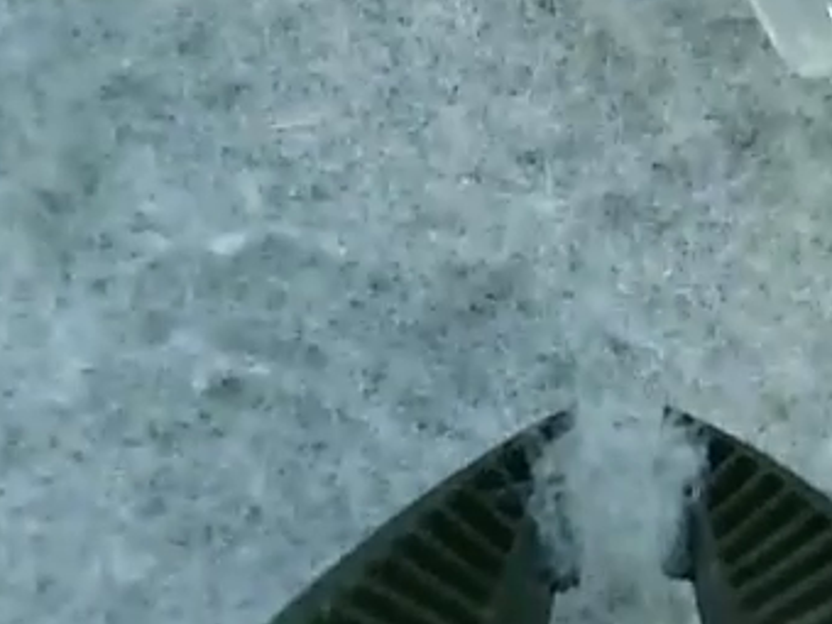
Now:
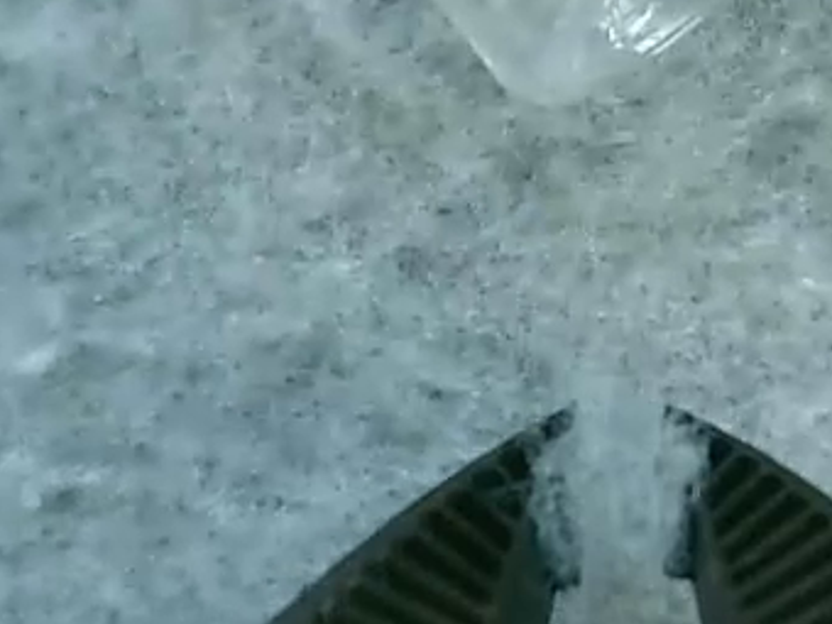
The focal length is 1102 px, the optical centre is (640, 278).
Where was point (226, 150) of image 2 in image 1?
[445, 66]
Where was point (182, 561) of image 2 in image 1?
[333, 469]
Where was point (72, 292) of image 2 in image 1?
[267, 181]
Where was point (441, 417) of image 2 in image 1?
[622, 370]
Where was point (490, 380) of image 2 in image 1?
[678, 343]
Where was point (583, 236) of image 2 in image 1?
[798, 215]
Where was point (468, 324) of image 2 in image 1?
[664, 283]
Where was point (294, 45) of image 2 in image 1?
out of view
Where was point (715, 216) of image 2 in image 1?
out of view
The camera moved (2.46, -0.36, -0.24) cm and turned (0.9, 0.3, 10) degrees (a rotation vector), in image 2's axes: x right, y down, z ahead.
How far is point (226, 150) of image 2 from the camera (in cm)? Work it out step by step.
In image 1: (445, 66)
Lens distortion: small
Corrected for the turn = (445, 66) rotated by (-0.9, -0.3, -10) degrees = (407, 121)
Parallax in x = 407 − 226 = 181 px
Pixels from centre = 407 − 640 = -233 px
Depth = (focal length × move right − pixels from centre × move ahead) / parallax = (1102 × 2.46 − (-233) × (-0.24)) / 181 = (2710.92 − 55.92) / 181 = 2655 / 181 = 14.7 cm
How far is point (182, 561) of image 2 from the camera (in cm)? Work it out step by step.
In image 1: (333, 469)
Lens distortion: small
Corrected for the turn = (333, 469) rotated by (-0.9, -0.3, -10) degrees = (365, 538)
Parallax in x = 365 − 182 = 183 px
Pixels from centre = 365 − 640 = -275 px
Depth = (focal length × move right − pixels from centre × move ahead) / parallax = (1102 × 2.46 − (-275) × (-0.24)) / 183 = (2710.92 − 66) / 183 = 2644.92 / 183 = 14.5 cm
